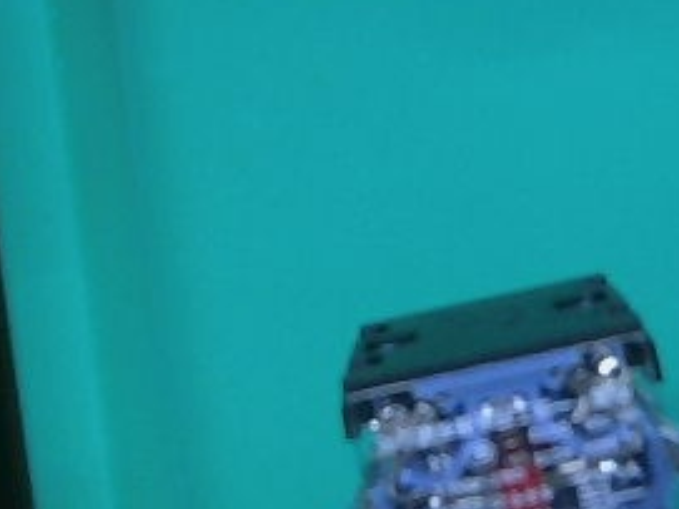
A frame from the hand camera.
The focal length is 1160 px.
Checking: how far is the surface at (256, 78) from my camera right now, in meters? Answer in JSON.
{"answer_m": 0.243}
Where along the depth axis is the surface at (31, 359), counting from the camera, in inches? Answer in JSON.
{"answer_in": 8.5}
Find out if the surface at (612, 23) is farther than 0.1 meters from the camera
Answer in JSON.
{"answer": true}
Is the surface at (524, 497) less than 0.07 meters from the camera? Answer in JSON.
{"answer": false}
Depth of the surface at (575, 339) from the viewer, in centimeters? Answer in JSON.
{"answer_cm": 13.1}
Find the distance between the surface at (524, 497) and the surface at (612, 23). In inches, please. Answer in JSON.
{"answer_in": 6.0}
